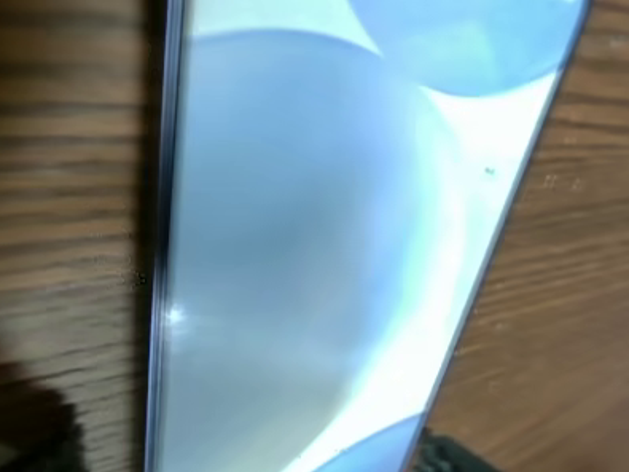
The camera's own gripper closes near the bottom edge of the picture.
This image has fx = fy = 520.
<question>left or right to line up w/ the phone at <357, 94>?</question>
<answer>right</answer>
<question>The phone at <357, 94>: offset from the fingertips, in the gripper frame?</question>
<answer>right: 1.6 cm / up: 6.2 cm / forward: 0.8 cm</answer>
